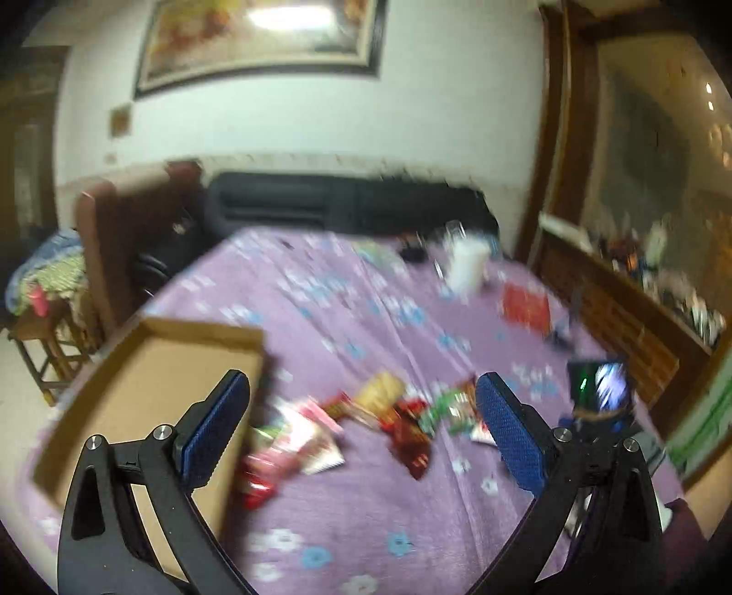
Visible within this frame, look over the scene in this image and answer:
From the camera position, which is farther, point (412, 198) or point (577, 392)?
point (412, 198)

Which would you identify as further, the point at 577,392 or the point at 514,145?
the point at 514,145

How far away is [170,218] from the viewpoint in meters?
1.313

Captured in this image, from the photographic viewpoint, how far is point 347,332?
43.3 centimetres

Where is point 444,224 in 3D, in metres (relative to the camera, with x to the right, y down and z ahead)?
(0.489, -0.453, 1.601)

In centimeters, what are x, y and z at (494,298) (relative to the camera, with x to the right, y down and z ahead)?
(30.1, -0.4, 59.5)

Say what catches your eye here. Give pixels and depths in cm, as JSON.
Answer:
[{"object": "chair", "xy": [123, 238], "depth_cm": 97.1}, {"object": "purple flowered tablecloth", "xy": [366, 320], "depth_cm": 46.2}, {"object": "black sofa", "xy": [343, 206], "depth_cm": 151.5}, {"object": "open cardboard box", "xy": [151, 393], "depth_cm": 25.2}]

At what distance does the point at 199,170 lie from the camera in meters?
1.510

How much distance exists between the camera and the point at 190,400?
0.864 feet

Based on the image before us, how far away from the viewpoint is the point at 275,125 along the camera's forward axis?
1.491 meters

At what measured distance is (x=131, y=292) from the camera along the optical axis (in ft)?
3.656

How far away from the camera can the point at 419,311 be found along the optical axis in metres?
0.496

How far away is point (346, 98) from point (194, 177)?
1088mm

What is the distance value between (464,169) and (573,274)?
1005 mm

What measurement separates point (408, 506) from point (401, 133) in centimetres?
183.2

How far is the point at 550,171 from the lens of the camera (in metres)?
1.346

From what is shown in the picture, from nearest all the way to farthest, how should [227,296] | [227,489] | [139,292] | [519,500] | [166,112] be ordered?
[227,489] < [519,500] < [227,296] < [139,292] < [166,112]

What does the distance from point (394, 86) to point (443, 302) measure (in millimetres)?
1580
